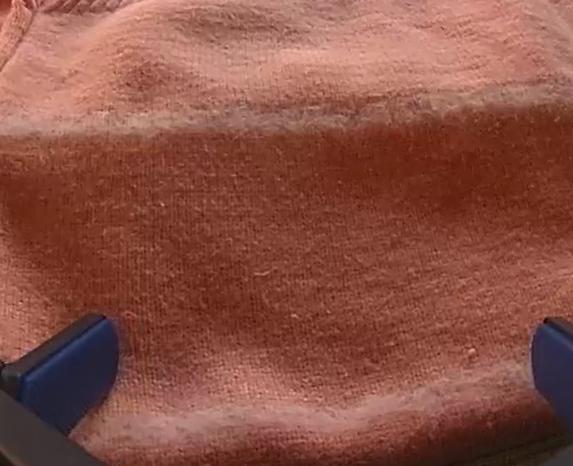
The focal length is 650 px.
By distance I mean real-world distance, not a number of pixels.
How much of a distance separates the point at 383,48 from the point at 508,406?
12.8 cm

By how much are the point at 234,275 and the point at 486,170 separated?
80 millimetres

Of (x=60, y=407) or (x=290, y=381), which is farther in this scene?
(x=290, y=381)

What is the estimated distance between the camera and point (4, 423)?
80 mm

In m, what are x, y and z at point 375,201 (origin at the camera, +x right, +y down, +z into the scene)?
(0.025, -0.009, 0.181)

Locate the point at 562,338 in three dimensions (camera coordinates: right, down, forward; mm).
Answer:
(55, 22, 122)

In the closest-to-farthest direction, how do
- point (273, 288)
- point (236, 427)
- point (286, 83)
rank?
point (236, 427) → point (273, 288) → point (286, 83)

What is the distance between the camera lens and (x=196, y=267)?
6.63 inches

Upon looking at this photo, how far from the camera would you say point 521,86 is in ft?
0.650

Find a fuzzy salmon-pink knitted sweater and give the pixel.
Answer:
(377, 138)

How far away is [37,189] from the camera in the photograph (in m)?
0.174

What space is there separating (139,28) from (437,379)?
150 mm

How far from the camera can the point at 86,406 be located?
0.122 m

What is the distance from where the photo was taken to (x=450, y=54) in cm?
21.4

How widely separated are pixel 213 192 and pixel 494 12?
5.22 inches

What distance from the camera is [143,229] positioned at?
172 mm

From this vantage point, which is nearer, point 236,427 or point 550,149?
point 236,427

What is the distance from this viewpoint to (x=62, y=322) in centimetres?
15.7
